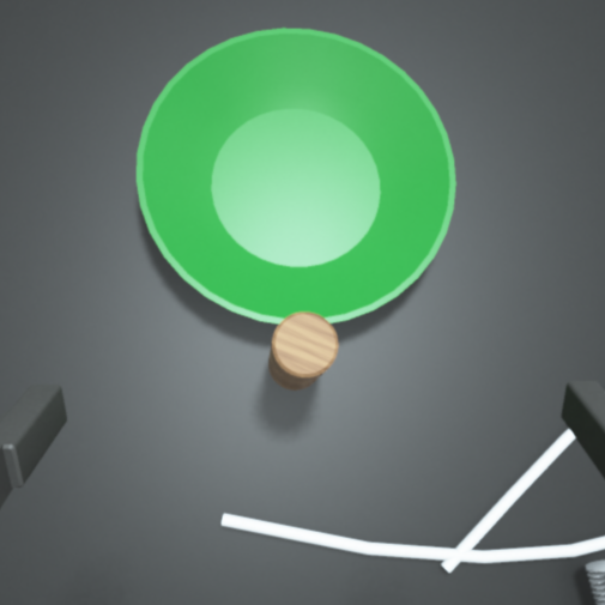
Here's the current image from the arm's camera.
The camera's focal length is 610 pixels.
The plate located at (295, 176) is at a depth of 33.1 cm.
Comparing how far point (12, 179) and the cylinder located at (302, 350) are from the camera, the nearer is the cylinder located at (302, 350).
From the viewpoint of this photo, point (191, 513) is 29.2 cm away.
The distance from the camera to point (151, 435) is 29.9 cm.
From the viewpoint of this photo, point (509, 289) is 33.1 cm away.
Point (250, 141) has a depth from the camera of 33.4 cm.
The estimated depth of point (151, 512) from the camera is 29.1 cm.
